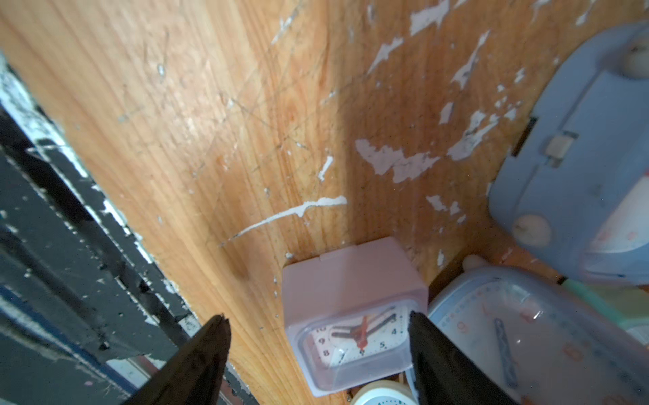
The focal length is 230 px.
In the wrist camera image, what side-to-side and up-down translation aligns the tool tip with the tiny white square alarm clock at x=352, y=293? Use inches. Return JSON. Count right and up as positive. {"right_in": 0.5, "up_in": 0.5}
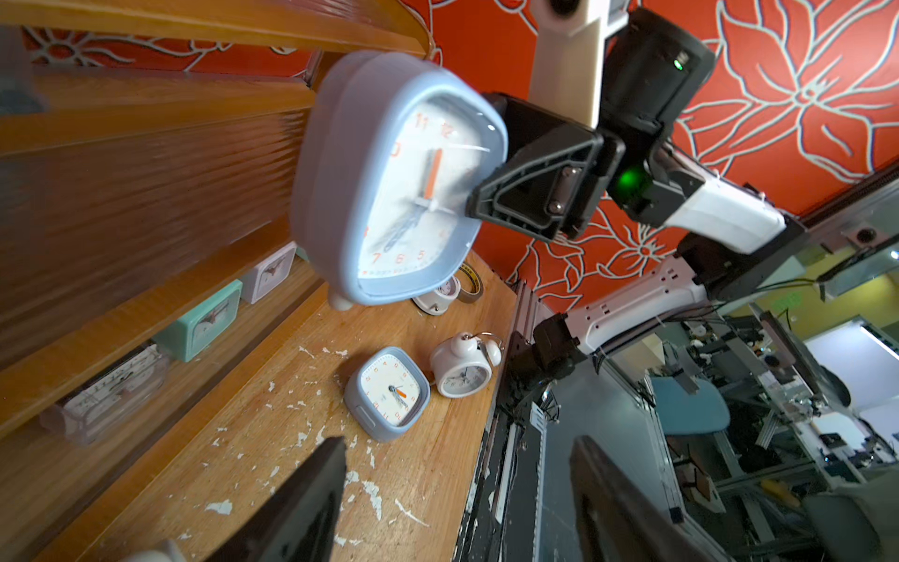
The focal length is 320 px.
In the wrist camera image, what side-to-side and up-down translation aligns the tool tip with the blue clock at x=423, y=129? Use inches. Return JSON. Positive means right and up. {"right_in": -0.5, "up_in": 3.1}
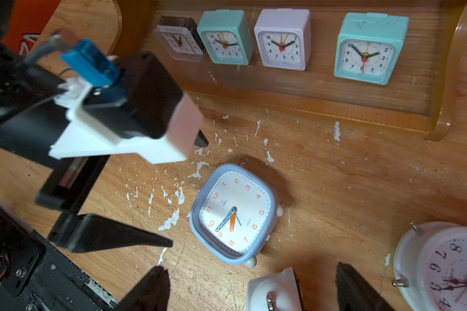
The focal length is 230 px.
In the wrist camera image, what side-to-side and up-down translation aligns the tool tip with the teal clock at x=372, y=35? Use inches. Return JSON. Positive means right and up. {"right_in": 4.6, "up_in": 3.3}
